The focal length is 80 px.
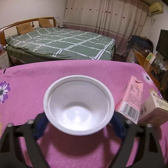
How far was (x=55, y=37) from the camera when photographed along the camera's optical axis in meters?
1.123

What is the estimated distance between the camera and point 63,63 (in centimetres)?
20.1

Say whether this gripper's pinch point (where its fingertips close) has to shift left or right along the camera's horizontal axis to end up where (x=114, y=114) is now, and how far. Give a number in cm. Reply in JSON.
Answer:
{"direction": "right", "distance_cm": 4.7}

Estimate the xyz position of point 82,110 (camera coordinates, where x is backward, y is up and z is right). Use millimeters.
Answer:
(-113, -39, -2)

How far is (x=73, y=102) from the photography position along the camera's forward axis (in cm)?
11.7

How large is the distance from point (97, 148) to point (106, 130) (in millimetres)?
36

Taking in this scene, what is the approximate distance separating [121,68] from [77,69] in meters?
0.148

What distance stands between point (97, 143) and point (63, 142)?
0.176 feet

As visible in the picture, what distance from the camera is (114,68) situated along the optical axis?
230 millimetres

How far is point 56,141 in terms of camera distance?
91mm

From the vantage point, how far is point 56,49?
2.356ft

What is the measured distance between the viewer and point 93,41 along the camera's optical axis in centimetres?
110.2

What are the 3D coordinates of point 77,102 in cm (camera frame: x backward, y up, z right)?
(-11.9, -2.8, -0.9)

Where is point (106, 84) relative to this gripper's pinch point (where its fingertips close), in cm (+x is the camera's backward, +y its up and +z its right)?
(-5.6, 3.6, 6.2)

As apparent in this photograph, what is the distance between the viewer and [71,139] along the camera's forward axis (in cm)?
9.7

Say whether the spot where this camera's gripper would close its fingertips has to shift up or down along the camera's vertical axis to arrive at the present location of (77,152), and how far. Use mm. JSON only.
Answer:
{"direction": "down", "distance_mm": 63}

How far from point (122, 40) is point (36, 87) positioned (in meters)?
2.874

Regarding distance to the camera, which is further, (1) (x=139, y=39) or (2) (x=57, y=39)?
(1) (x=139, y=39)

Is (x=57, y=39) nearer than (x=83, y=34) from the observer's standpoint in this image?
Yes

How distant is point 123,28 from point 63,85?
2.919 metres

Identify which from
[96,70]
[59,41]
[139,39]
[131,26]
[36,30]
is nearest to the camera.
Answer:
[96,70]

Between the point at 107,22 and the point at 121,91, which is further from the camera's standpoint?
the point at 107,22

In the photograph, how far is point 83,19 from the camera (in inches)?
85.45

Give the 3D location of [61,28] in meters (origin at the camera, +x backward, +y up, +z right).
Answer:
(-2.458, 2.192, -0.852)

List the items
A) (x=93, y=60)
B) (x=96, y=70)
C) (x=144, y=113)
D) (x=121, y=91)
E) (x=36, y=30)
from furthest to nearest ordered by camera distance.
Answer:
(x=36, y=30), (x=93, y=60), (x=96, y=70), (x=121, y=91), (x=144, y=113)

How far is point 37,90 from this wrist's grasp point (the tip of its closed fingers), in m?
0.089

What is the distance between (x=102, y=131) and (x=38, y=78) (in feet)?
0.551
